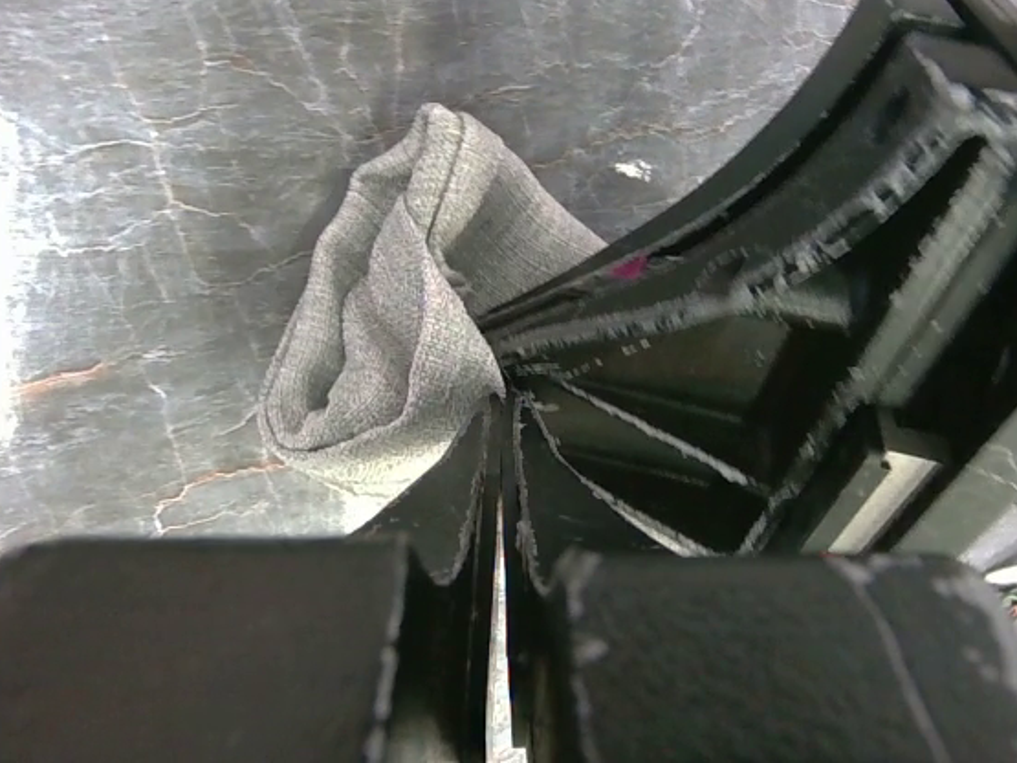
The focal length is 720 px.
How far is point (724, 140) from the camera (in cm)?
20.4
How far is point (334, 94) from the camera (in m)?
0.16
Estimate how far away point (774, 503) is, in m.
0.13
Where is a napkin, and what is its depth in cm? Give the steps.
Position in the image: (382, 342)
Endpoints: (301, 468), (516, 155)
Size in pixels = sqrt((516 - 301)^2 + (468 - 155)^2) = 380 px
True size ≈ 8.4 cm
Distance = focal length * true size / size in pixels = 720 * 8.4 / 380 = 15.9 cm
